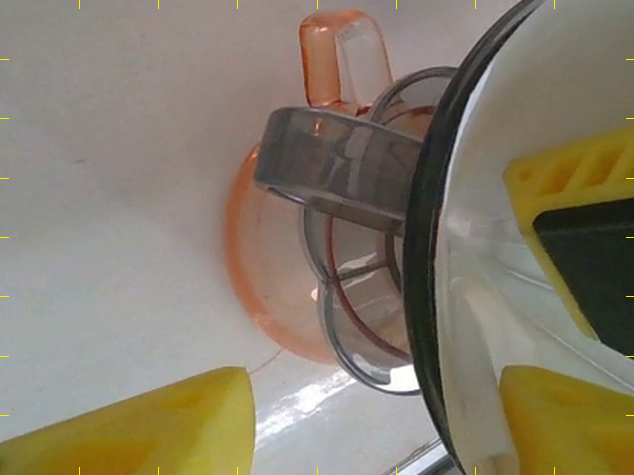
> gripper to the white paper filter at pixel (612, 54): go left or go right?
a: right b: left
a: right
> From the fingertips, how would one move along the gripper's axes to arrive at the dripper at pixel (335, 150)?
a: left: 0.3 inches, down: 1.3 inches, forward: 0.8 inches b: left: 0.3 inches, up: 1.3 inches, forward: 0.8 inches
b: left: 0.3 inches, up: 1.3 inches, forward: 0.8 inches
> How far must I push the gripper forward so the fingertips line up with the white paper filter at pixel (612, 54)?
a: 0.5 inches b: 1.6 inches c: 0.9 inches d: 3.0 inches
b: 1.6 inches
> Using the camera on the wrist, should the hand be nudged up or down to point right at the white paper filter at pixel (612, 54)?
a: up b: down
a: up
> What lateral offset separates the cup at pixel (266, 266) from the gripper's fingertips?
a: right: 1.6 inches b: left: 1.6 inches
b: left: 1.6 inches
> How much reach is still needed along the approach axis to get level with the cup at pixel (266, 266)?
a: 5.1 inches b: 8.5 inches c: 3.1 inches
a: 5.1 inches
